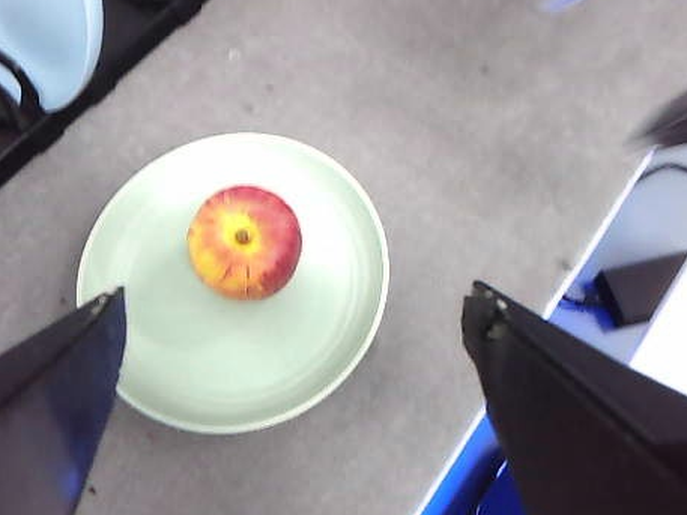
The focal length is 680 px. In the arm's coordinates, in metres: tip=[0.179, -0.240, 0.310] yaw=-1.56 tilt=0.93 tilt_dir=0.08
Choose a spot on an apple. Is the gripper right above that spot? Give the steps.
Apple: pixel (244, 240)
Going straight down, the gripper lands at: (355, 506)
Offset right in the picture ≈ -0.056 m
Offset up in the picture ≈ 0.135 m
Picture right, in the arm's axes = (cos(yaw), sin(yaw)) = (cos(-1.56), sin(-1.56)) = (0.011, -1.000)
Picture up, in the arm's axes = (-sin(yaw), cos(yaw)) = (1.000, 0.011)
Move = offset right × picture right + offset up × picture up = -0.056 × (0.011, -1.000) + 0.135 × (1.000, 0.011) = (0.134, 0.057) m
Goal = tip + move = (0.179, -0.240) + (0.134, 0.057) = (0.313, -0.183) m
Length of the move = √(0.134² + 0.057²) = 0.146 m
Lined up (within 0.02 m)? 0.146 ≥ 0.02, so no
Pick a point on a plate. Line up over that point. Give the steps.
Plate: pixel (182, 365)
Going straight down, the gripper lands at: (355, 506)
Offset right in the picture ≈ -0.104 m
Offset up in the picture ≈ 0.081 m
Picture right, in the arm's axes = (cos(yaw), sin(yaw)) = (cos(-1.56), sin(-1.56)) = (0.011, -1.000)
Picture up, in the arm's axes = (-sin(yaw), cos(yaw)) = (1.000, 0.011)
Move = offset right × picture right + offset up × picture up = -0.104 × (0.011, -1.000) + 0.081 × (1.000, 0.011) = (0.080, 0.105) m
Goal = tip + move = (0.179, -0.240) + (0.080, 0.105) = (0.259, -0.135) m
Length of the move = √(0.080² + 0.105²) = 0.132 m
Already lined up (within 0.02 m)? 0.132 ≥ 0.02, so no
